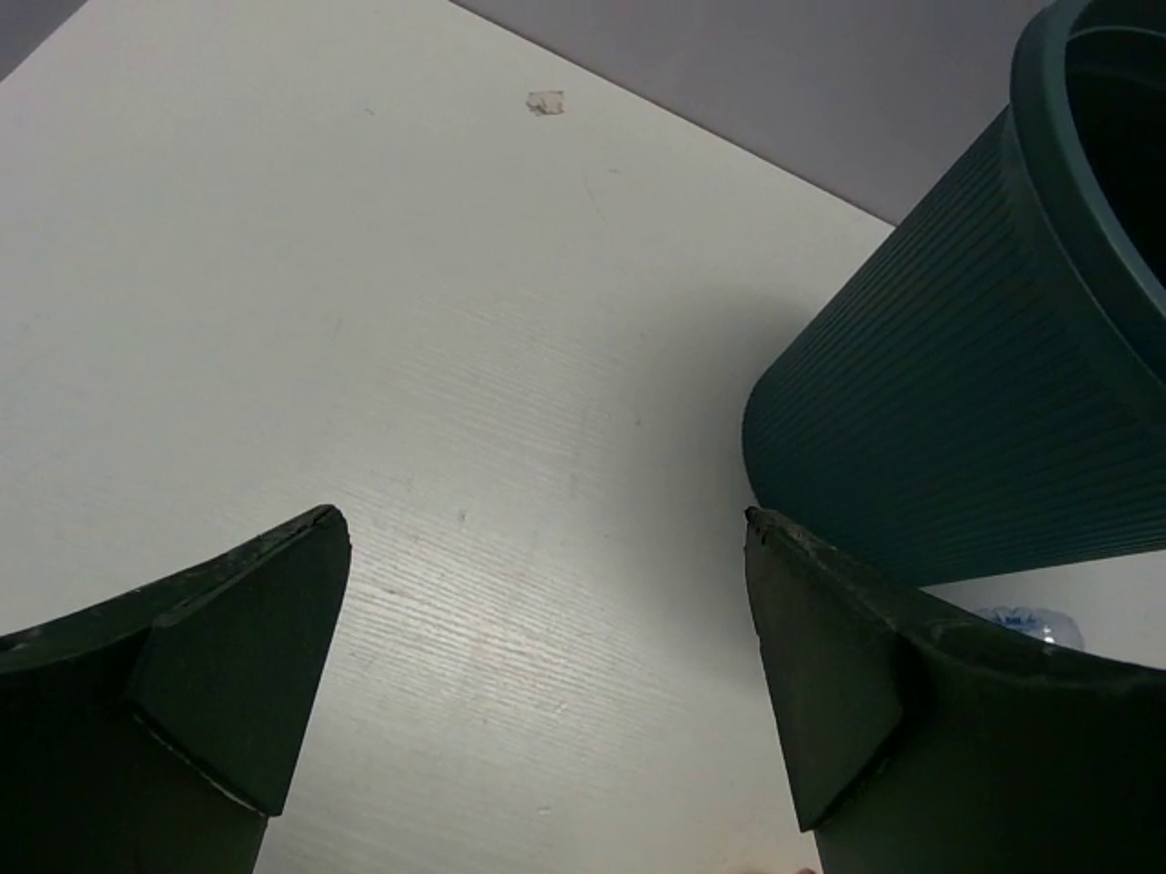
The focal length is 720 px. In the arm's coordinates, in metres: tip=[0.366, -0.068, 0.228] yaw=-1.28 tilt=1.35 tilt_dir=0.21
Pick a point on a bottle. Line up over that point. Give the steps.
Bottle: at (1059, 627)
Where the gripper would land: (408, 669)
Offset right in the image ≈ 0.356 m
Offset up in the image ≈ 0.032 m
Image right, in the arm's axes = (cos(yaw), sin(yaw)) = (cos(-1.28), sin(-1.28)) = (0.287, -0.958)
Image up, in the arm's axes = (-sin(yaw), cos(yaw)) = (0.958, 0.287)
Move = offset right × image right + offset up × image up = 0.356 × (0.287, -0.958) + 0.032 × (0.958, 0.287) = (0.133, -0.332) m
Target = tip + move = (0.366, -0.068) + (0.133, -0.332) = (0.499, -0.400) m
Distance to move = √(0.133² + (-0.332)²) = 0.358 m
Lined up before the move (within 0.02 m)? 0.358 ≥ 0.02, so no
